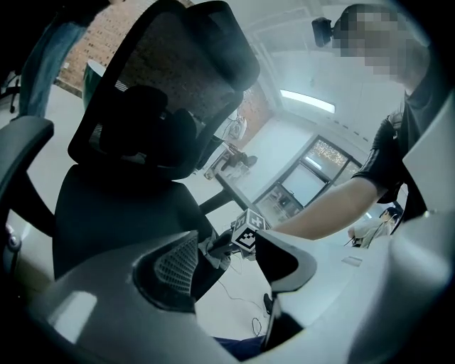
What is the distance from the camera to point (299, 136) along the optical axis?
2266 mm

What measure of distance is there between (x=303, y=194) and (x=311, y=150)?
113.1 cm

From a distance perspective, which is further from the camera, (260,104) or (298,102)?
(260,104)

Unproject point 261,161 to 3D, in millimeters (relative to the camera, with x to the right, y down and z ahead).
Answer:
(883, -517, 2752)

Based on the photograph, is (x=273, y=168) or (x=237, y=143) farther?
(x=237, y=143)

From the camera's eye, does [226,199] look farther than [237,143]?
No

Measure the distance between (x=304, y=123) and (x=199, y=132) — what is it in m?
3.060

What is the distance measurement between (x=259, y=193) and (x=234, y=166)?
94.2 centimetres

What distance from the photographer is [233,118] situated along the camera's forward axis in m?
1.527

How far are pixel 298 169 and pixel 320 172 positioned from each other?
1.822 ft

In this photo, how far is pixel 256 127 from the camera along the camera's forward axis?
295.0 cm

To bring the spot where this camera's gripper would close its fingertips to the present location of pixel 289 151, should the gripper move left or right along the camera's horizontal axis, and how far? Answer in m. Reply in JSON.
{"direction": "right", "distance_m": 1.486}

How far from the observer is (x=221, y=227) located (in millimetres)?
1393

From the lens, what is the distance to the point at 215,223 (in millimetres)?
1382

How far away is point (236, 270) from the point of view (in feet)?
3.283

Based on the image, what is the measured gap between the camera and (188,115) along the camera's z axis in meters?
0.348

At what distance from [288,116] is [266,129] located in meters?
0.742

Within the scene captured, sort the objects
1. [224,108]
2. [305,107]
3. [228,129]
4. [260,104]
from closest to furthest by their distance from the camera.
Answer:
1. [224,108]
2. [228,129]
3. [305,107]
4. [260,104]

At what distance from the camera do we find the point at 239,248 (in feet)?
0.853

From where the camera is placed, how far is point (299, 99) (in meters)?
1.553

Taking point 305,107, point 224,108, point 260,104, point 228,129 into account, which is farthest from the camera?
point 260,104

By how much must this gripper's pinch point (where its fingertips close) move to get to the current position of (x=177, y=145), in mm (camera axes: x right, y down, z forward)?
(-209, -196, 291)

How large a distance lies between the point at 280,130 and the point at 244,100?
123.2cm

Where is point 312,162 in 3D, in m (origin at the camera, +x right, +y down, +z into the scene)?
(2.078, -0.458, 2.202)

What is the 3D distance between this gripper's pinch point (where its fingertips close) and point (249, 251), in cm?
20.3

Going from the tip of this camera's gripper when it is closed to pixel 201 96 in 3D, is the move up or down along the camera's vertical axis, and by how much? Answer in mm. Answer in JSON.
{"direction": "up", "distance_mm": 372}

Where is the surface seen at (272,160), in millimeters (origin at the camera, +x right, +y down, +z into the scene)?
(1128, -528, 2569)
